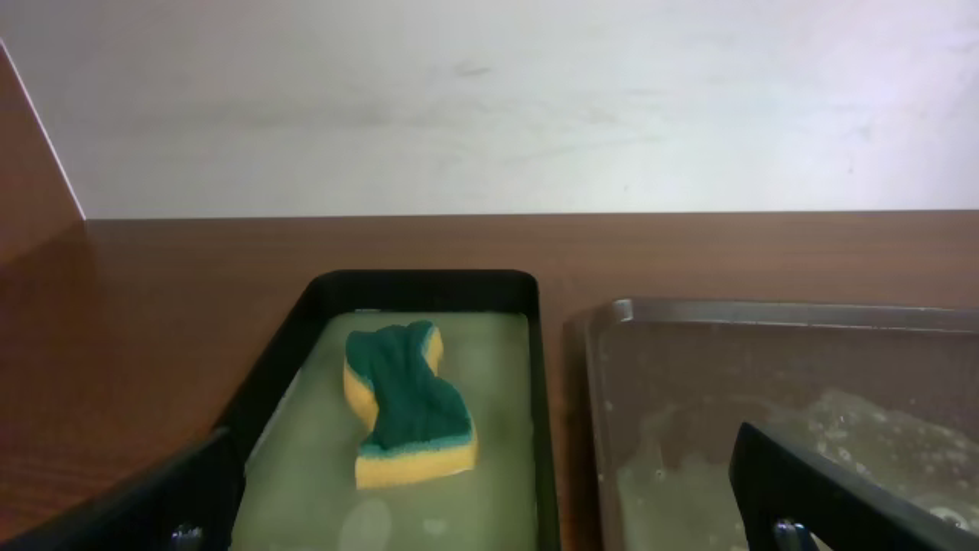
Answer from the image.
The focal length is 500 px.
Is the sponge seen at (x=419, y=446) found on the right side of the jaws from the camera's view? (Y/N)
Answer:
N
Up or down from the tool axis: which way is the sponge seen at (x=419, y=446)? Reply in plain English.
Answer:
It's down.
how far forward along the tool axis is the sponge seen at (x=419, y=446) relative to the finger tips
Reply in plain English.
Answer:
13.4 cm more.
